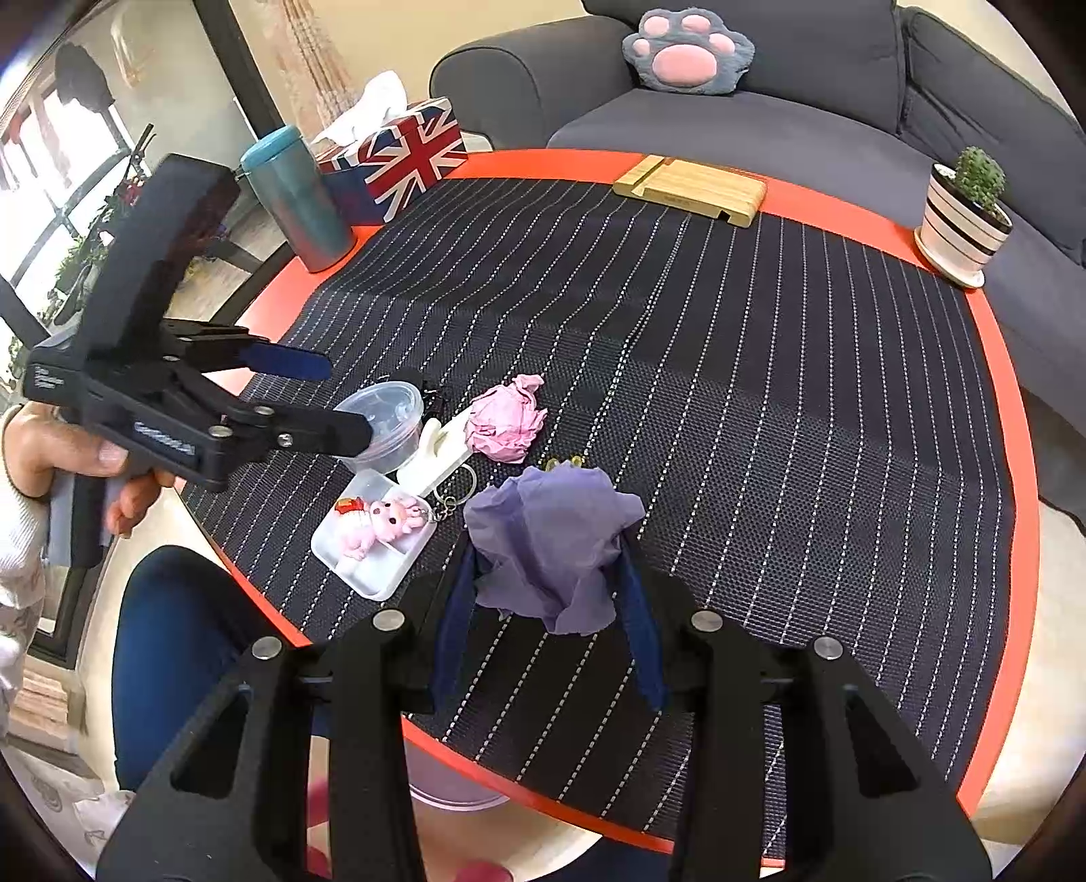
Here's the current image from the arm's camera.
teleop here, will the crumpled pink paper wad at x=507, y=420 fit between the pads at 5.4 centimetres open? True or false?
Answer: True.
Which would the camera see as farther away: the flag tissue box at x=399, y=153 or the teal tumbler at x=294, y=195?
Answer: The flag tissue box.
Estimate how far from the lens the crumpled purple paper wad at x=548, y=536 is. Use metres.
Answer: Approximately 0.108 metres.
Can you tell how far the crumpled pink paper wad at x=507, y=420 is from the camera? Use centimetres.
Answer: Approximately 18.9 centimetres.
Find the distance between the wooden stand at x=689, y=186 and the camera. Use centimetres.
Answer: Approximately 30.0 centimetres.
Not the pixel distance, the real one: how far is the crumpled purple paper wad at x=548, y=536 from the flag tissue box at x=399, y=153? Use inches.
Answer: Approximately 17.4 inches.
